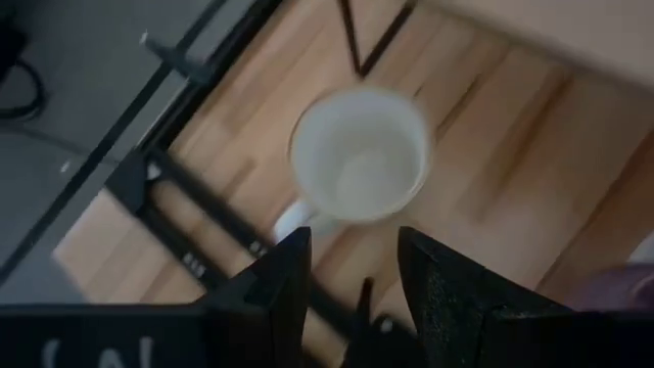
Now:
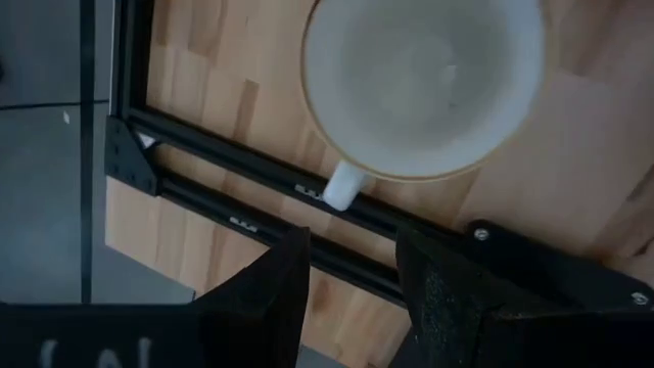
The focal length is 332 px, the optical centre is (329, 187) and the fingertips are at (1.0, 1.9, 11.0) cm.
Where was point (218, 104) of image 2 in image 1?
[220, 168]
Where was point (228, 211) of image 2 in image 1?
[187, 249]
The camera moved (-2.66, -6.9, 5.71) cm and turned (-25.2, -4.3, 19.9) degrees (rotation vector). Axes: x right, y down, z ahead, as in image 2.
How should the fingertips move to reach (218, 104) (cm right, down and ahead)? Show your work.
Match in image 1: (220, 168)
Lens distortion: small
With the camera's turn undone = (220, 168) rotated by (25.2, 4.3, -19.9) degrees = (210, 53)
Parallax in y = 53 - 104 = -51 px
Pixels from centre = 53 - 187 = -134 px
Depth = (focal length · move down - pixels from centre · move ahead) / parallax = (332 · (-6.9) - (-134) · 5.71) / (-51) = (-2290.8 - (-765.14)) / (-51) = -1525.66 / (-51) = 29.9 cm
Right of the camera = (x - centre x) · depth / focal length = (218 - 329) · 29.9 / 332 = -10.0 cm
Down from the camera = (y - centre y) · depth / focal length = (104 - 187) · 29.9 / 332 = -7.5 cm
From the fingertips = (right, down, depth) - fingertips = (-10.0, -7.5, 29.9) - (1.0, 1.9, 11.0) = (-11.0, -9.4, 18.9) cm
Between the fingers? no
